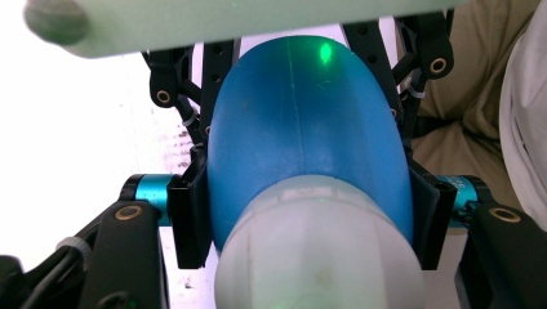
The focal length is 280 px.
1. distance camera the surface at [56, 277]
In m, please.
About 0.059 m.
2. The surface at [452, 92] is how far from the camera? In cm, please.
Approximately 41.8 cm.
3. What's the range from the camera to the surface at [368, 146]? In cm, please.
It's 6.9 cm away.
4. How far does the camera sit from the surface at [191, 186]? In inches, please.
Estimated at 3.0 in.
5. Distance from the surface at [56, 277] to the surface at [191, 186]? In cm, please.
My estimate is 3.5 cm.
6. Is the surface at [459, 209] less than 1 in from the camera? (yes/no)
no
